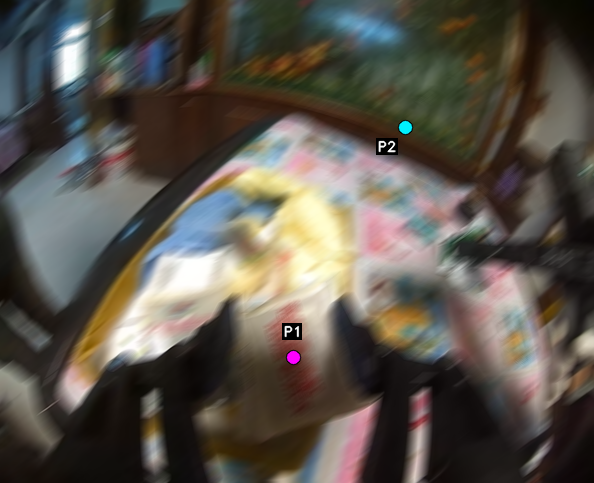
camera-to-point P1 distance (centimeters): 10.2
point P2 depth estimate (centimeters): 112.3
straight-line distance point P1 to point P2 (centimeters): 146.3
